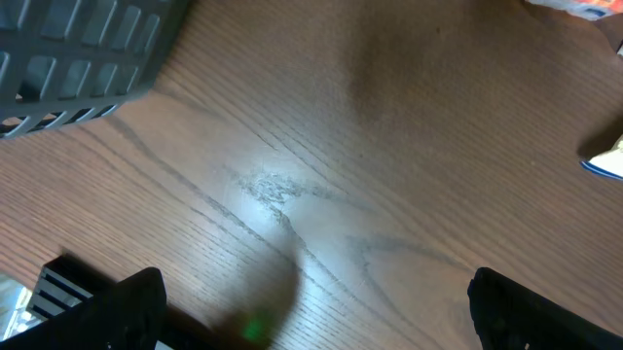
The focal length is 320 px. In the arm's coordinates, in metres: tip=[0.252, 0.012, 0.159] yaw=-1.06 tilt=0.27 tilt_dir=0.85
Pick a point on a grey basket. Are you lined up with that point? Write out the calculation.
Grey basket: at (85, 48)
Where the gripper would land: (331, 176)
Error right in the picture: about -0.122 m
Error up in the picture: about 0.082 m
Picture right, in the arm's axes = (cos(yaw), sin(yaw)) = (cos(-1.06), sin(-1.06)) = (0.489, -0.872)
Picture up, in the arm's axes = (-sin(yaw), cos(yaw)) = (0.872, 0.489)
Move = error right * picture right + error up * picture up = -0.122 * (0.489, -0.872) + 0.082 * (0.872, 0.489) = (0.012, 0.146) m
Target = tip + move = (0.252, 0.012) + (0.012, 0.146) = (0.264, 0.158) m
Distance to move = sqrt(0.012^2 + 0.146^2) = 0.146 m
Lined up (within 0.02 m)? 0.146 >= 0.02, so no
